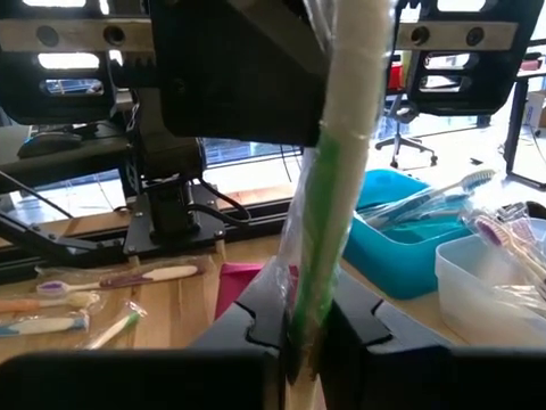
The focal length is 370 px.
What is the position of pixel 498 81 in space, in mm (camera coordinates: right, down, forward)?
(84, -46, 138)

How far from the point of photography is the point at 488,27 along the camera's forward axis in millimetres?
130

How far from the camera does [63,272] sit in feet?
1.36

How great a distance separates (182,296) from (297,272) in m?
0.34

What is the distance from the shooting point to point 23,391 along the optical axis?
3.4cm

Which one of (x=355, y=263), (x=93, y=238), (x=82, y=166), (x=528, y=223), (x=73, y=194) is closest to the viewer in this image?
(x=528, y=223)

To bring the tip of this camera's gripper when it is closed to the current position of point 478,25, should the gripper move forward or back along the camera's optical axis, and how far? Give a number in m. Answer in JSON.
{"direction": "forward", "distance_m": 0.020}

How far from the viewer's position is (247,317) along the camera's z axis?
0.07 m

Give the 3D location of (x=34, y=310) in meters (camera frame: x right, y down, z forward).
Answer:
(-0.246, 0.109, 0.373)

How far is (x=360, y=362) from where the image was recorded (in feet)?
0.20

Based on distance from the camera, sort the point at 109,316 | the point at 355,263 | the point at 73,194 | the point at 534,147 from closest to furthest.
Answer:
the point at 109,316, the point at 355,263, the point at 73,194, the point at 534,147

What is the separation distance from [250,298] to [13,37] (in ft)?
0.36

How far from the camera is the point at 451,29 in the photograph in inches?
5.08

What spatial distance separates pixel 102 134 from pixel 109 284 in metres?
0.54

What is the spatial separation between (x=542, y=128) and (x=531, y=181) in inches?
56.11

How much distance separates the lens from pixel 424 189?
0.40m

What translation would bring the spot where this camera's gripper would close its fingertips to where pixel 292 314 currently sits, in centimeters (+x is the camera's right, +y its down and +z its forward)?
(-0.4, 0.4, -3.4)

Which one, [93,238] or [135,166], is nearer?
[135,166]

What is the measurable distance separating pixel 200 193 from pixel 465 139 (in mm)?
3677

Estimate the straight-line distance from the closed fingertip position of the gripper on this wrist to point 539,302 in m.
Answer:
0.24

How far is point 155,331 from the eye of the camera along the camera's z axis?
33.8 cm

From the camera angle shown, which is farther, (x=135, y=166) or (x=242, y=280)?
(x=135, y=166)

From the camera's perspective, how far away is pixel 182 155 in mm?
430

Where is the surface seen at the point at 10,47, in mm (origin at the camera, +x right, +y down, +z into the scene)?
(-81, -49, 111)

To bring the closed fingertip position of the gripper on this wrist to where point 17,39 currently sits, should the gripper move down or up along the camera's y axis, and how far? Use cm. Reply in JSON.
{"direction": "up", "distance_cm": 6.9}

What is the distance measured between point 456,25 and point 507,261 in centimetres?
23.0

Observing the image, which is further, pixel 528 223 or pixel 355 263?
pixel 355 263
